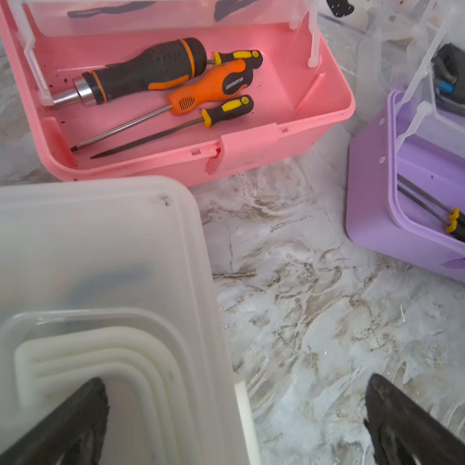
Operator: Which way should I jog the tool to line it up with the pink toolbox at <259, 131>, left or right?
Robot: right
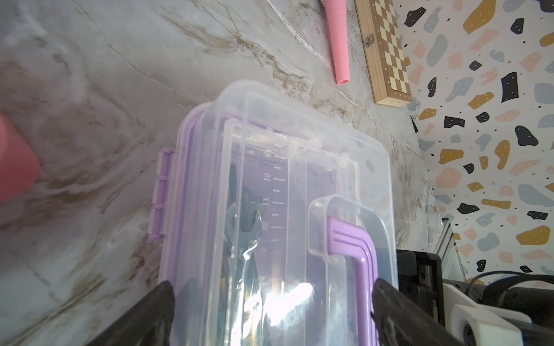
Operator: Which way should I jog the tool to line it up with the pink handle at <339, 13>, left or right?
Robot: right
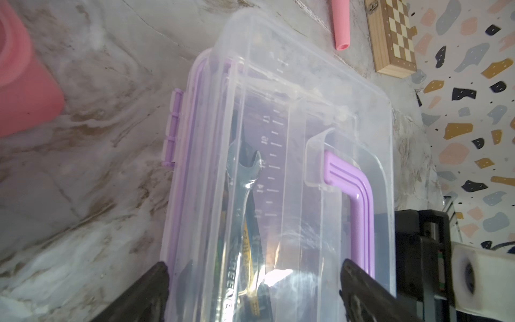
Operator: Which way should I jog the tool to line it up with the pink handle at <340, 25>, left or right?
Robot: right
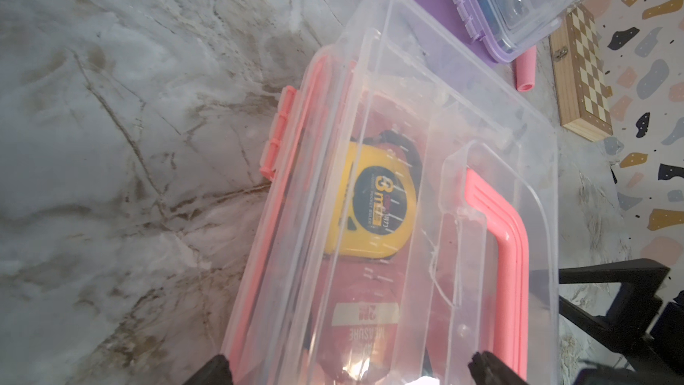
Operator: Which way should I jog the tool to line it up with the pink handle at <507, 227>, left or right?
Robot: right
